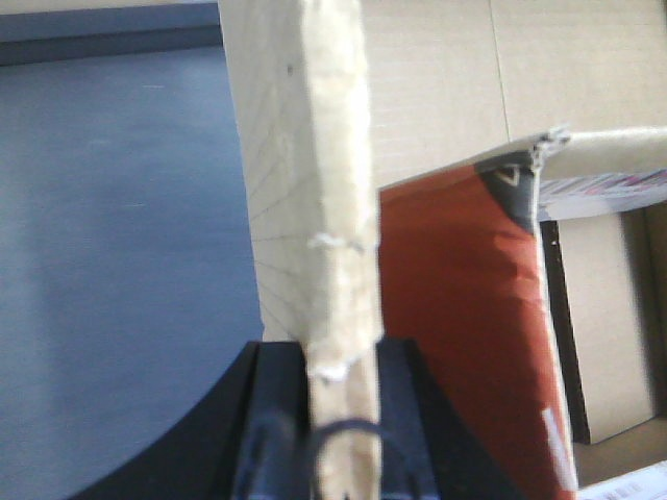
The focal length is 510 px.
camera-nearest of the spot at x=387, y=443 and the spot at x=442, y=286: spot at x=387, y=443
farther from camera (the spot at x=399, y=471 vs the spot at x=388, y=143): spot at x=388, y=143
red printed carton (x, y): x=460, y=314
